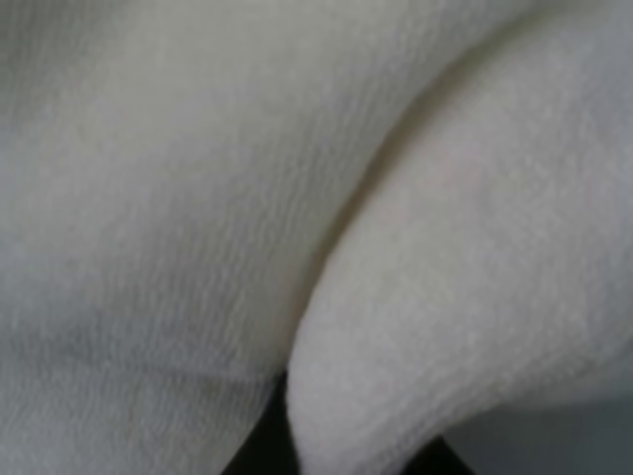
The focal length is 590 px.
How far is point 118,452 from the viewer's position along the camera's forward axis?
98 millimetres

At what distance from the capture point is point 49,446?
92mm

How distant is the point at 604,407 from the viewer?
0.098 m

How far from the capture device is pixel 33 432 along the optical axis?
9.3cm

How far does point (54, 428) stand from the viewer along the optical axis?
0.095m

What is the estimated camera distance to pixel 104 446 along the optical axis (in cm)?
9.8
